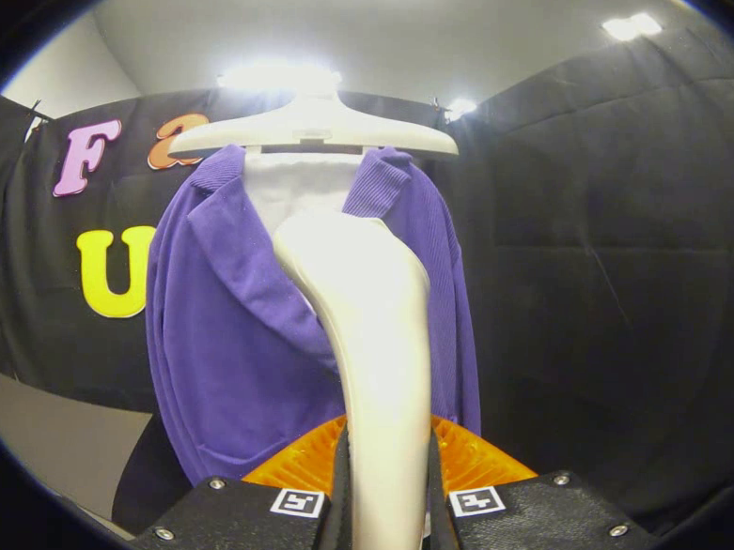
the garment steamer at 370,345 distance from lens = 11.9 cm.
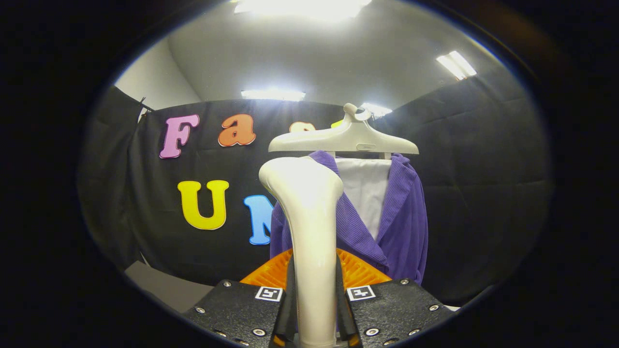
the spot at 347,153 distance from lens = 33.0 cm.
